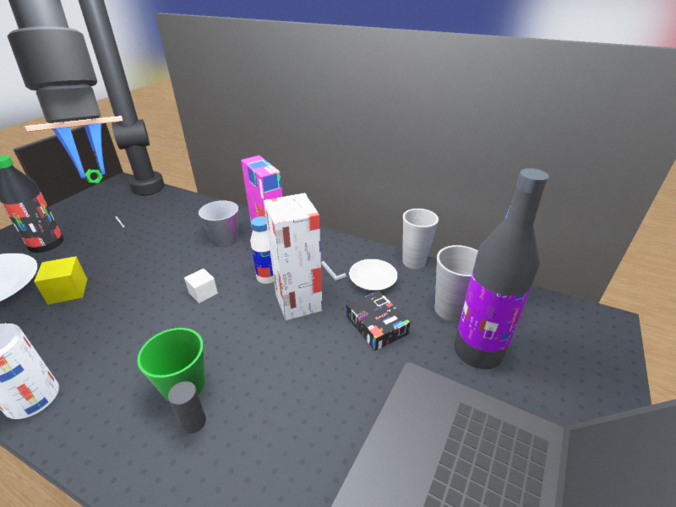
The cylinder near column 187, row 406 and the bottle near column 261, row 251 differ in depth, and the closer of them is the cylinder.
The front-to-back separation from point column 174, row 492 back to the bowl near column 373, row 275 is 31 cm.
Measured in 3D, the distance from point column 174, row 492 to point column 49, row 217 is 65 cm.
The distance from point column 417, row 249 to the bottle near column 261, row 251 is 29 cm.
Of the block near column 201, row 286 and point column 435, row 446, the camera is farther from the block near column 201, row 286.
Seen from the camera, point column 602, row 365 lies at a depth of 61 cm.
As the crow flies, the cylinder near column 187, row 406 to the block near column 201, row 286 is 26 cm.
